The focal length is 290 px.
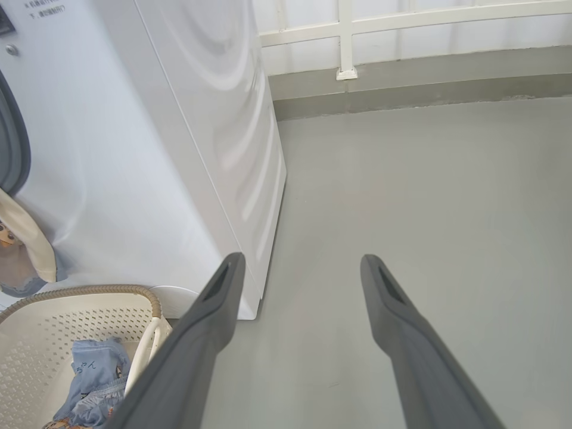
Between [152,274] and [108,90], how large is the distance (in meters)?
0.256

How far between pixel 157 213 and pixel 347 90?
2.346 feet

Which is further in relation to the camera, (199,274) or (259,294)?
(259,294)

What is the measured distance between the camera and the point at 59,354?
485 millimetres

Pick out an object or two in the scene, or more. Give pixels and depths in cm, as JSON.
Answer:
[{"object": "white railing", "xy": [347, 36], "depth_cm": 82.4}, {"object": "basket", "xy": [49, 344], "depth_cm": 47.1}]

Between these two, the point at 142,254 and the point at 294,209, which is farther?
the point at 294,209

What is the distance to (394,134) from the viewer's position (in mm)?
744

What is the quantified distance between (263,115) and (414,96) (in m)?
0.522

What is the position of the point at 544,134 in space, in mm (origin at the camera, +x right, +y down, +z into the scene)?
(593, -183, 632)

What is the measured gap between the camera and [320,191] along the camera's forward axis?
2.127 ft

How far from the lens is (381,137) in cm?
74.8

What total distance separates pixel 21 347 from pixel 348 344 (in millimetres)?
493

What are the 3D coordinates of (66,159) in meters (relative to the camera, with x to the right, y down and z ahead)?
(-0.211, -0.053, 0.281)

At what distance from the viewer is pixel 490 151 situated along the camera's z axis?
62.8 centimetres

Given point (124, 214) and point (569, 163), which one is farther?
point (569, 163)

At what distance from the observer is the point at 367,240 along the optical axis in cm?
53.0

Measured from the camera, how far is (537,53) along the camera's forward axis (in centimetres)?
78.8

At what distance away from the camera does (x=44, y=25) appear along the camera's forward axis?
18.5 centimetres
